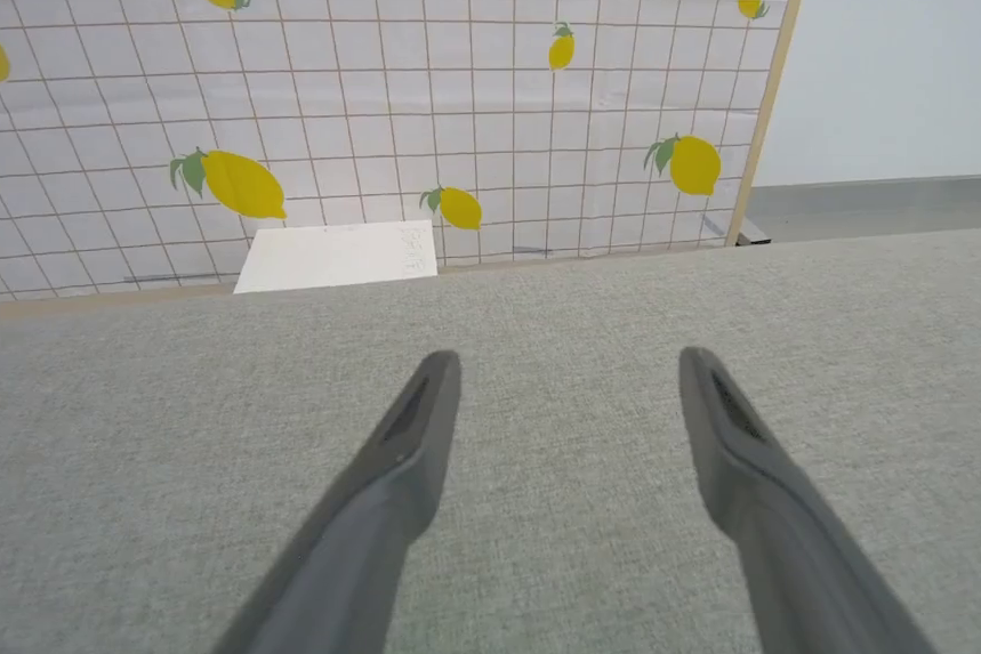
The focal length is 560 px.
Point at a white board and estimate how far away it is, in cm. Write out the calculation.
Location: (369, 252)
Opposite edges: (244, 261), (434, 246)
Apparent size = √((434 − 244)² + (261 − 246)²) = 191 px
Actual size ≈ 20.9 cm
Depth = focal length × actual size / apparent size = 560 × 20.9 / 191 = 61.3 cm
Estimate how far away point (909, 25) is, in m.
0.867
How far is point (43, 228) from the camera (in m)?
0.612
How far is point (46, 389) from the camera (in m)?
0.187
